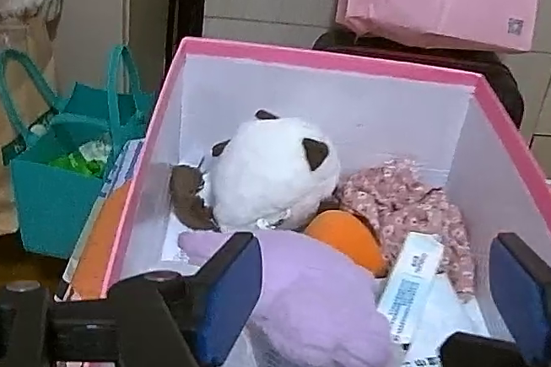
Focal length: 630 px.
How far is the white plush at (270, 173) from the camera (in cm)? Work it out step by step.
Physical span ≈ 8.5 cm
Opposite edges: (207, 175), (340, 171)
Span in the image = √((340 - 207)² + (175 - 171)²) = 133 px
Distance from the camera = focal length · physical span / span in the image = 630 · 8.5 / 133 = 40.3 cm
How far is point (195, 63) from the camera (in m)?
0.405
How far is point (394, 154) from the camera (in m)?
0.453
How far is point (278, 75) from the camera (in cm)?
41.6
